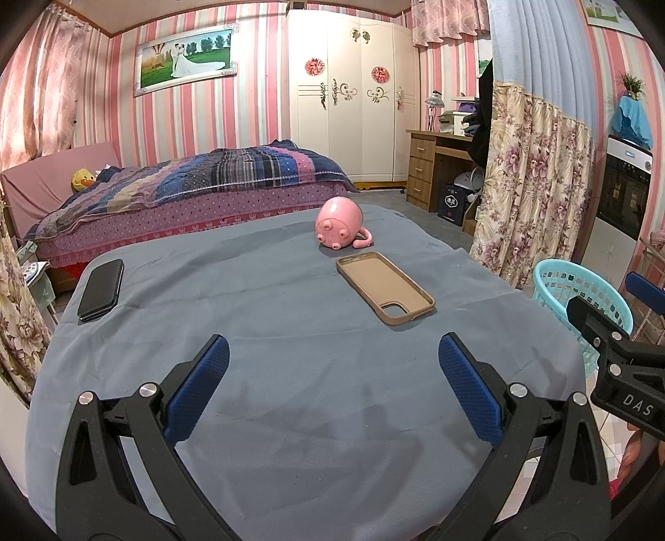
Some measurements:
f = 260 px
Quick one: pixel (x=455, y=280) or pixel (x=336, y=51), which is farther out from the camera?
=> pixel (x=336, y=51)
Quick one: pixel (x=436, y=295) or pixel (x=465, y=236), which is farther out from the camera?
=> pixel (x=465, y=236)
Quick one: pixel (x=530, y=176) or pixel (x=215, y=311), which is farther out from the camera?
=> pixel (x=530, y=176)
